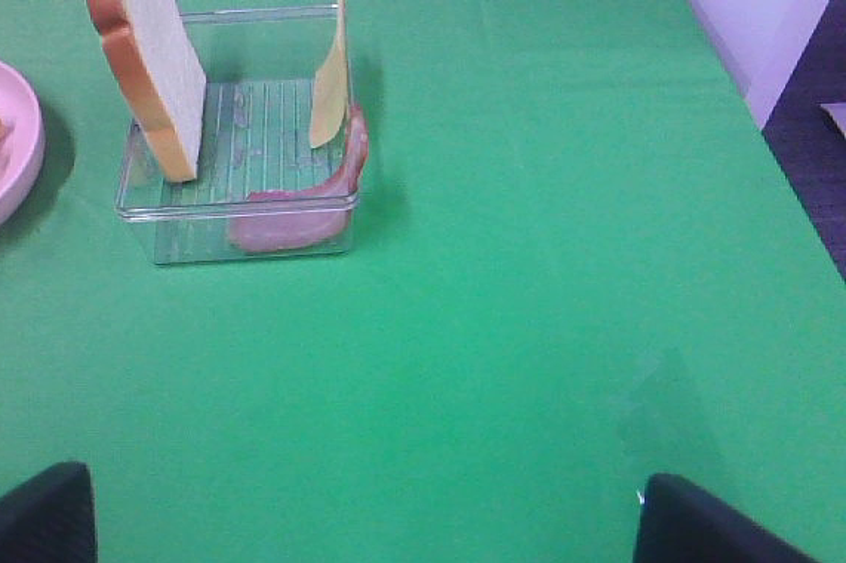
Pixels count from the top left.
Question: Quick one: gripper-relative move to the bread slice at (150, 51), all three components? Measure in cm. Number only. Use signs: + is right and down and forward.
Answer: -11.7, -6.9, +34.8

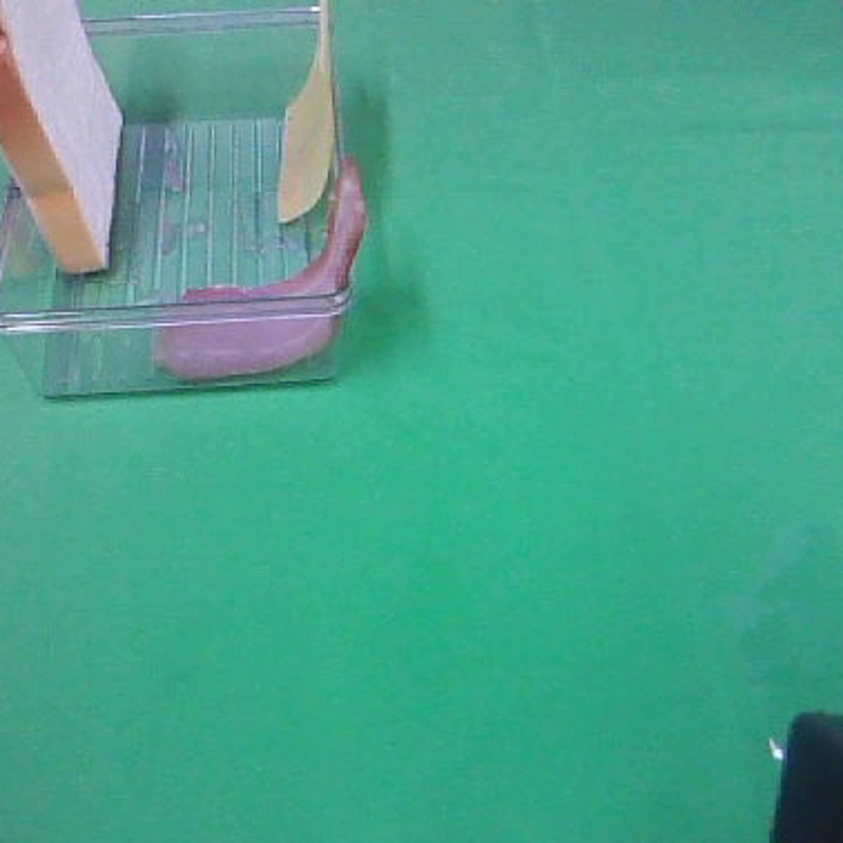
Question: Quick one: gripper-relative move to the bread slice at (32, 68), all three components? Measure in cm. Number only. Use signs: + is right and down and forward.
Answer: -12.0, -7.2, +34.4

